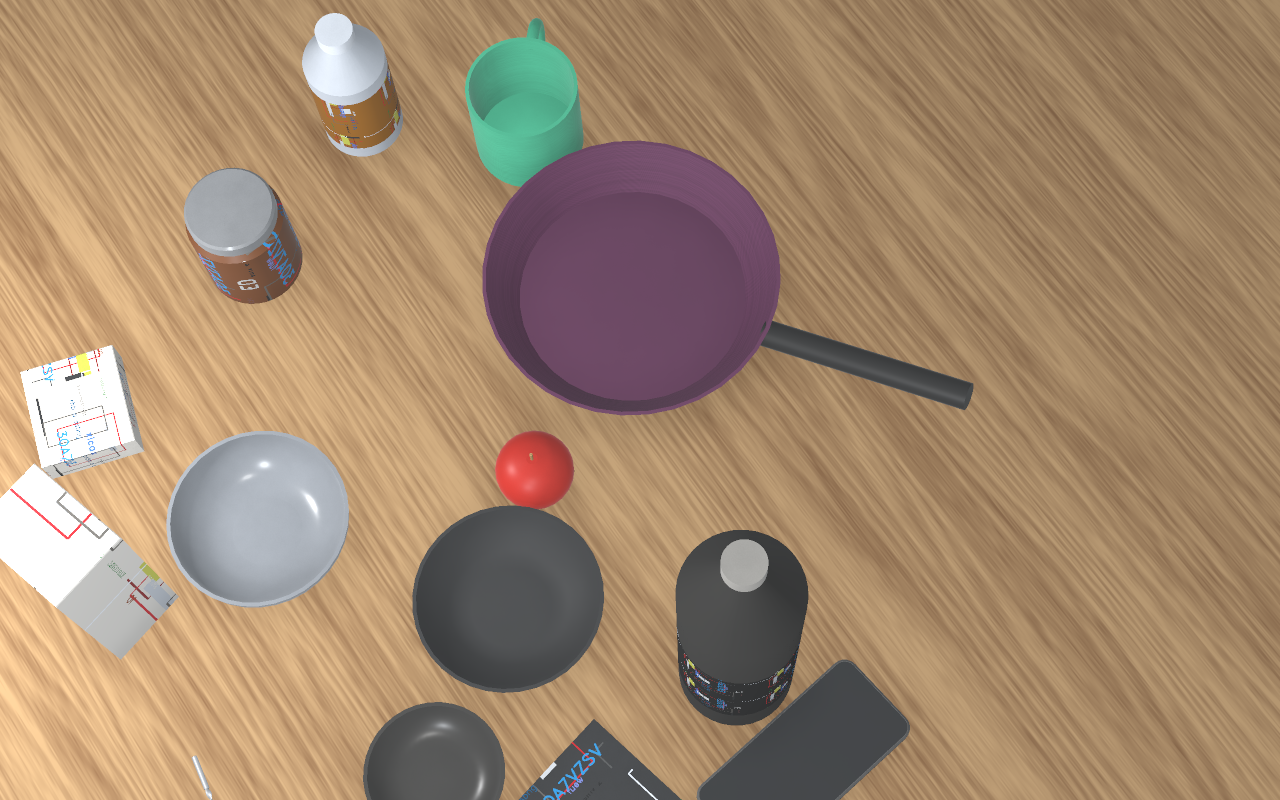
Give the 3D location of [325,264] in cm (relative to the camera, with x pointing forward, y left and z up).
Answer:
(167.2, 26.2, 11.3)

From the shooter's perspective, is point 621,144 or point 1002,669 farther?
point 621,144

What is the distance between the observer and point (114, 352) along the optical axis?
162.1 cm

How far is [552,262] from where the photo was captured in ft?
5.455

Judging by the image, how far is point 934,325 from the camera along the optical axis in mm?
1639

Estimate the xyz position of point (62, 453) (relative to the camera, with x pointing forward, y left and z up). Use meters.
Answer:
(1.589, 0.457, -0.042)

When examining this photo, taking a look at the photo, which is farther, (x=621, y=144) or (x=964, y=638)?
(x=621, y=144)

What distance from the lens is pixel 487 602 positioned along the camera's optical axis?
61.65 inches

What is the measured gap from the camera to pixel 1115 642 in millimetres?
1546

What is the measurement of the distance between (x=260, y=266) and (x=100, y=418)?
176mm

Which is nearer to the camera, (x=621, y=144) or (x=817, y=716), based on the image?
(x=817, y=716)

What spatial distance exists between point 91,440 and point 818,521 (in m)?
0.579

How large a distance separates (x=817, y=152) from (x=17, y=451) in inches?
27.67

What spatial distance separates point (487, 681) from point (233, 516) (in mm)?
250

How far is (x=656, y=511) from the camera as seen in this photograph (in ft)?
5.222

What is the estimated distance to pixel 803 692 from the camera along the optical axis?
1.532 metres

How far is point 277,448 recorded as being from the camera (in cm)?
159.2
